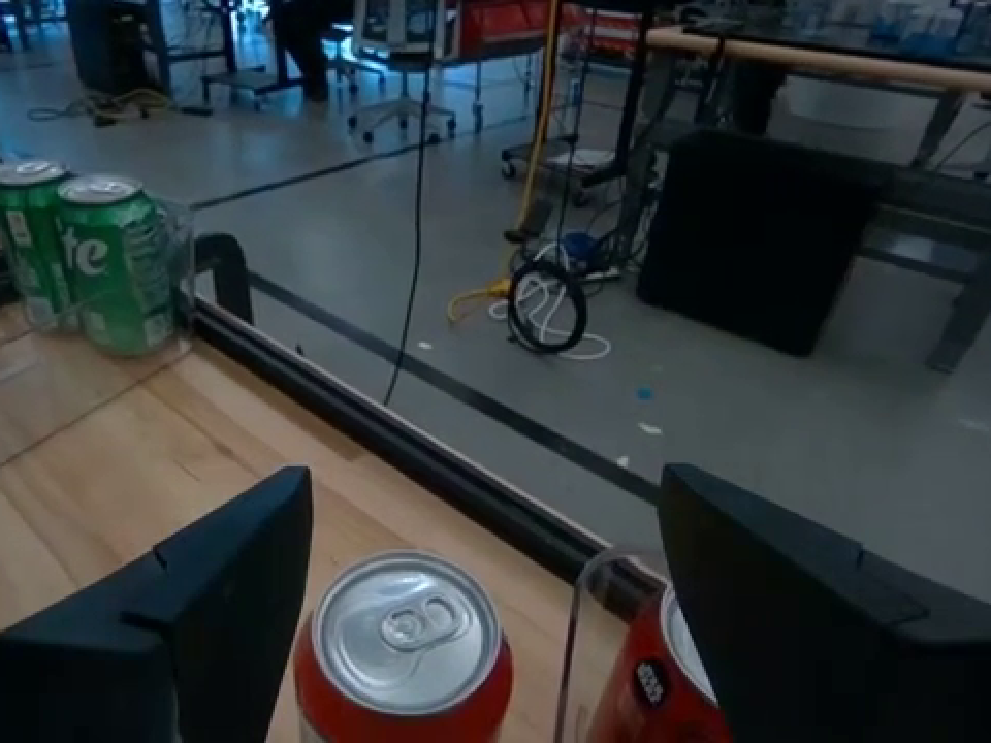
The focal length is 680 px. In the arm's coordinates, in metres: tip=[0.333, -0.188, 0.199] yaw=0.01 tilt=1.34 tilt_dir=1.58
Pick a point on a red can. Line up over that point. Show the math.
Red can: pixel (399, 653)
Where the gripper would land: below the picture
Error right in the picture ≈ -0.012 m
Error up in the picture ≈ 0.031 m
Picture right, in the arm's axes = (cos(yaw), sin(yaw)) = (cos(0.01), sin(0.01)) = (1.000, 0.010)
Picture up, in the arm's axes = (-sin(yaw), cos(yaw)) = (-0.010, 1.000)
Move = error right * picture right + error up * picture up = -0.012 * (1.000, 0.010) + 0.031 * (-0.010, 1.000) = (-0.012, 0.031) m
Target = tip + move = (0.333, -0.188) + (-0.012, 0.031) = (0.321, -0.157) m
Length of the move = sqrt((-0.012)^2 + 0.031^2) = 0.033 m
Lined up to begin with (within 0.02 m)? 0.033 >= 0.02, so no
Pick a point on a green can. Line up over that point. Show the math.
Green can: pixel (110, 217)
Where the gripper would land: below the picture
Error right in the picture ≈ -0.211 m
Error up in the picture ≈ 0.352 m
Picture right, in the arm's axes = (cos(yaw), sin(yaw)) = (cos(0.01), sin(0.01)) = (1.000, 0.010)
Picture up, in the arm's axes = (-sin(yaw), cos(yaw)) = (-0.010, 1.000)
Move = error right * picture right + error up * picture up = -0.211 * (1.000, 0.010) + 0.352 * (-0.010, 1.000) = (-0.215, 0.350) m
Target = tip + move = (0.333, -0.188) + (-0.215, 0.350) = (0.118, 0.162) m
Length of the move = sqrt((-0.215)^2 + 0.350^2) = 0.411 m
Lined up to begin with (within 0.02 m)? 0.411 >= 0.02, so no
